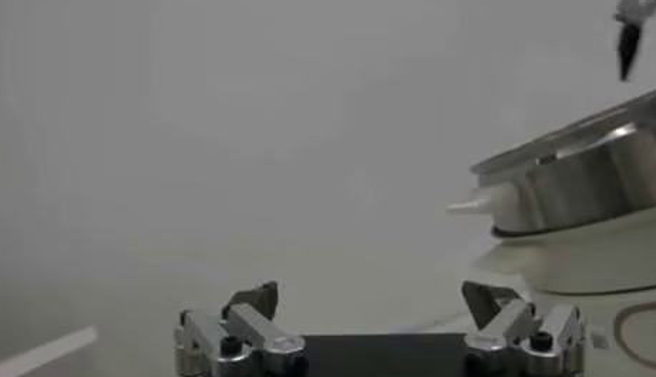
[INFO] camera range to point column 524, row 78: 698mm
[INFO] depth order point column 379, row 29 vs point column 572, row 147 - farther: Point column 379, row 29
[INFO] d(point column 379, row 29, point column 524, row 78): 234mm
[INFO] point column 214, row 107 depth from viewpoint: 727mm
[INFO] estimated depth of point column 306, row 238: 735mm
[INFO] viewer distance to point column 370, row 120: 715mm
[INFO] point column 239, row 43 camera range: 717mm
